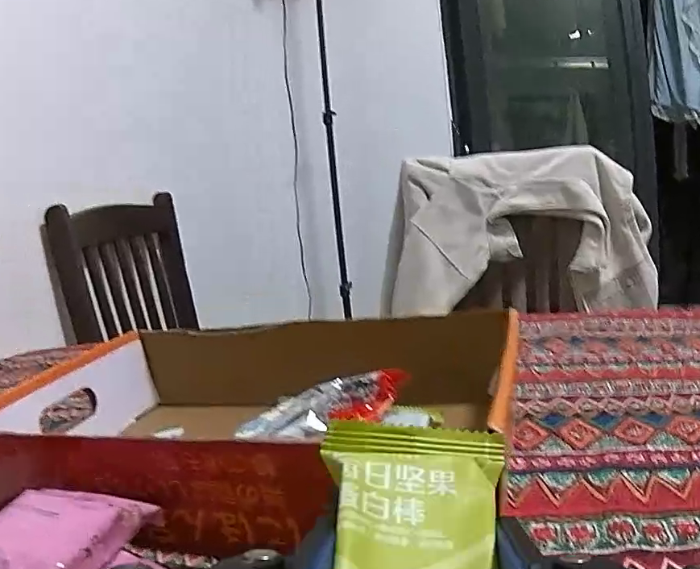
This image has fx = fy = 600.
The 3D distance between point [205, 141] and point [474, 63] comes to 3.2 feet.
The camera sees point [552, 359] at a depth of 1.7 feet.
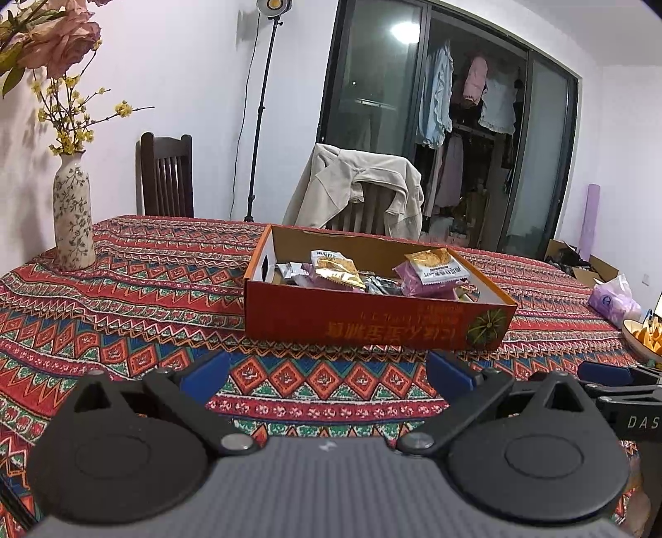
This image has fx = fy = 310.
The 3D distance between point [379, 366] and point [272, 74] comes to 6.2 feet.
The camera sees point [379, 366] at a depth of 1.0 feet.
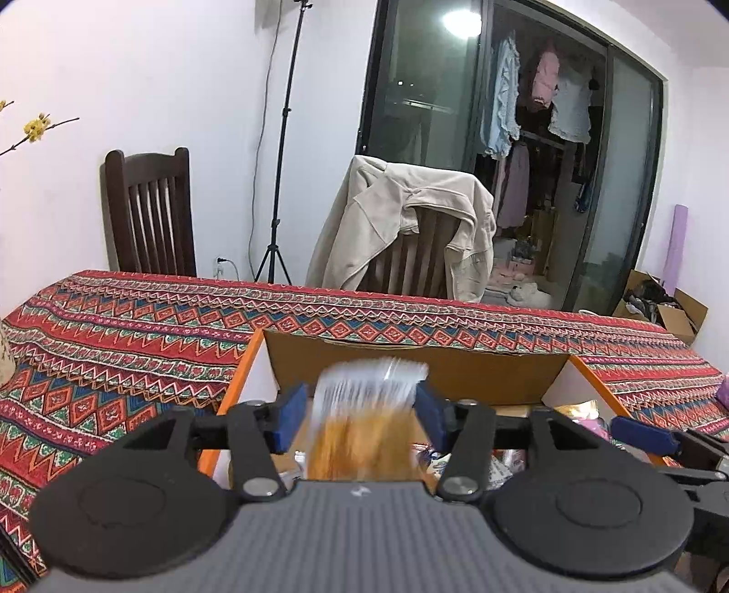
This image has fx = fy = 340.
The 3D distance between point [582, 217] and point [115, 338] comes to 11.9 feet.
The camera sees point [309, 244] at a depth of 5.8 feet.
